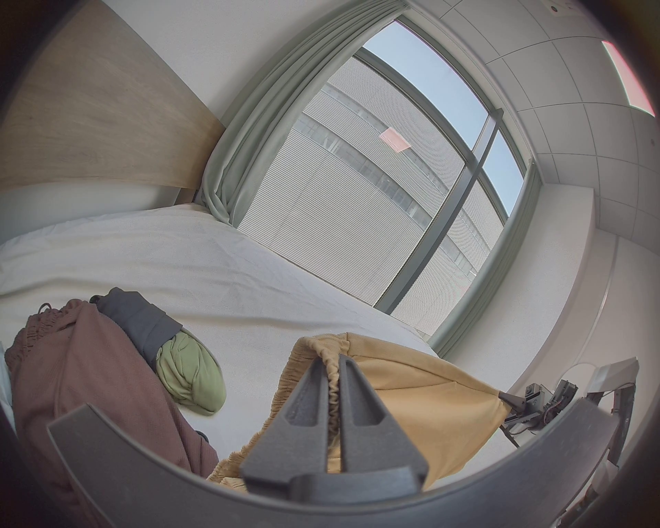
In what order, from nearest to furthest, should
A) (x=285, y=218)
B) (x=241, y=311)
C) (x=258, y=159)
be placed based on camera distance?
(x=241, y=311)
(x=258, y=159)
(x=285, y=218)

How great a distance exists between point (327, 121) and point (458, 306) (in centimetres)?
195.6

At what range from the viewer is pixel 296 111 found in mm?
815

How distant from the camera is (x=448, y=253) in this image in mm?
1413

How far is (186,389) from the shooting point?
174mm

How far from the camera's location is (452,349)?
161.3 centimetres

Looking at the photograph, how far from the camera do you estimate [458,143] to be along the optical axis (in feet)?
3.888

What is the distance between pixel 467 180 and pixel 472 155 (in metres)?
0.310

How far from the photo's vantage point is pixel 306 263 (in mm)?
1280

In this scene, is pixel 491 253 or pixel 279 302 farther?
pixel 491 253

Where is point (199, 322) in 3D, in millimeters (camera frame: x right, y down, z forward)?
(-273, 122, 312)

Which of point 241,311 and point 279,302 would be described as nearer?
point 241,311

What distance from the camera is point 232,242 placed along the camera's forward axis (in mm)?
788

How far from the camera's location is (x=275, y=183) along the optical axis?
1.061 metres

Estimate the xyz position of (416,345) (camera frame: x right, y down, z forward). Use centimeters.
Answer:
(59.8, 56.3, 109.6)

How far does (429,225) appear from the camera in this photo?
141.1cm

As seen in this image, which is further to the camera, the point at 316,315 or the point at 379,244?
the point at 379,244

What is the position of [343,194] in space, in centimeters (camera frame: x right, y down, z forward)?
(9.3, -48.1, 118.4)

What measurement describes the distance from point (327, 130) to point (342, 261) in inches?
36.67

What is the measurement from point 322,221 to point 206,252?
2.643 feet

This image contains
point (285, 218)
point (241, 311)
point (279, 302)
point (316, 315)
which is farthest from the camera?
point (285, 218)

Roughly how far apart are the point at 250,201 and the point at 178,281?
0.778 m

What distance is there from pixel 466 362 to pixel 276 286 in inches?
81.31
